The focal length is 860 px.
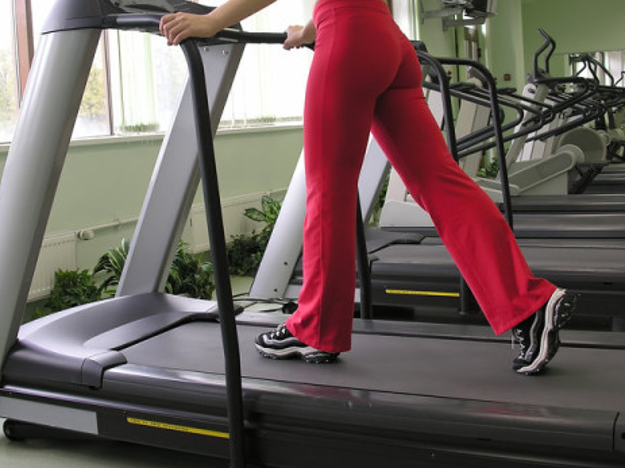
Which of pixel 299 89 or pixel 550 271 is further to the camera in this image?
pixel 299 89

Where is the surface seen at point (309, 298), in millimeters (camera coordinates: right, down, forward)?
(-7, 163, 2181)

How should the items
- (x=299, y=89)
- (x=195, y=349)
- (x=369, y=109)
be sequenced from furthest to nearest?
(x=299, y=89), (x=195, y=349), (x=369, y=109)

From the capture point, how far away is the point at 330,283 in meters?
2.14

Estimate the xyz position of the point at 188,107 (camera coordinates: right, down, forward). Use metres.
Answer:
(-0.44, -0.45, 3.06)

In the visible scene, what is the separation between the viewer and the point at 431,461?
191 cm

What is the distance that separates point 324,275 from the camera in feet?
7.02

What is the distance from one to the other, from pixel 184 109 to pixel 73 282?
1.50m

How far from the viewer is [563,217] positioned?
16.5ft

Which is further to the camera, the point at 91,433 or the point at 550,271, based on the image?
the point at 550,271

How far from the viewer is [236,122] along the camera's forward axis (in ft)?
20.1

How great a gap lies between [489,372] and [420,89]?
29.6 inches

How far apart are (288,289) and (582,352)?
177 cm

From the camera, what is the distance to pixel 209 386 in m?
2.15

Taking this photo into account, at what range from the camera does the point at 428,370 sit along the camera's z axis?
228 cm

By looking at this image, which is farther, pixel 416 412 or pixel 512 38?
pixel 512 38

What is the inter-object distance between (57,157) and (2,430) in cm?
89

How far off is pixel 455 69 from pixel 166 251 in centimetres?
873

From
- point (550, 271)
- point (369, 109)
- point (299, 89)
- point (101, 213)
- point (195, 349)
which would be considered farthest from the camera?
point (299, 89)

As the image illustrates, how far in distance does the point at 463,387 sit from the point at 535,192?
15.8 ft

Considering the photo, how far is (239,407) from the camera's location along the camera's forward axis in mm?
2021

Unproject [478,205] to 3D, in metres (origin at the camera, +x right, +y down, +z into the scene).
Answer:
(0.40, -0.07, 2.11)

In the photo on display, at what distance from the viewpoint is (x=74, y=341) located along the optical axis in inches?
101
